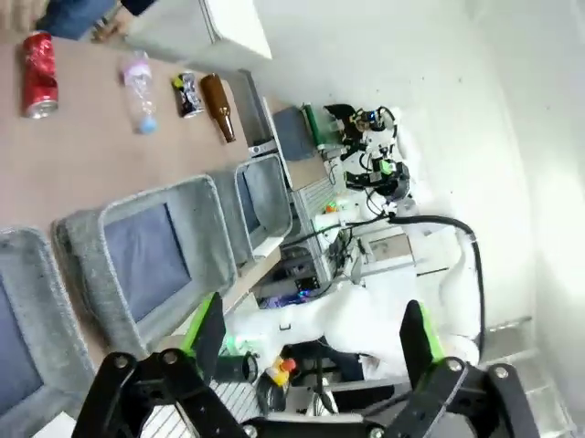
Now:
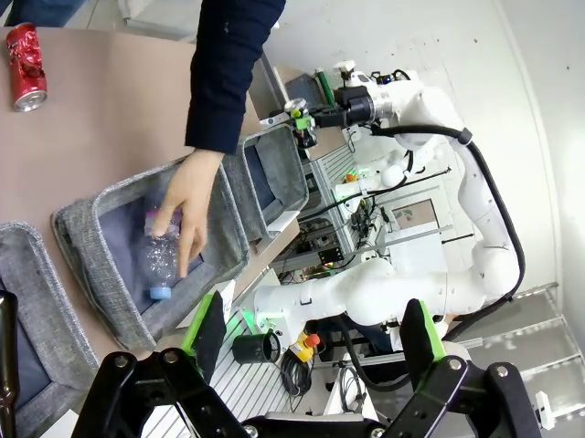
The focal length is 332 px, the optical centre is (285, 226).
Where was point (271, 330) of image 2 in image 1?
[249, 352]
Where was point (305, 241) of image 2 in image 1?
[282, 268]
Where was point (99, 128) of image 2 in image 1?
[100, 143]
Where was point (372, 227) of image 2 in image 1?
[348, 258]
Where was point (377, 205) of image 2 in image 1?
[354, 237]
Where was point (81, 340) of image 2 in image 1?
[80, 345]
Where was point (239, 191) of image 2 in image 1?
[229, 215]
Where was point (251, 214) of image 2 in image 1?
[239, 238]
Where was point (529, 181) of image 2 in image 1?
[505, 217]
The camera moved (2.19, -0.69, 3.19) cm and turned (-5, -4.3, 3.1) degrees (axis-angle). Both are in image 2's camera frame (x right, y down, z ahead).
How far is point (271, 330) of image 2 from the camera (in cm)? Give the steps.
Same point in image 1: (249, 352)
Lens distortion: too large to triangulate
Estimated depth ~ 85.1 cm
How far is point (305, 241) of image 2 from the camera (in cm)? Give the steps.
Same point in image 1: (282, 268)
Lens distortion: small
Without the rotation = (282, 268) rotated by (5, 4.3, -3.1) degrees = (308, 238)
Shift in x = 308 - 305 = 3 px, too small to triangulate
Estimated depth ~ 177.9 cm
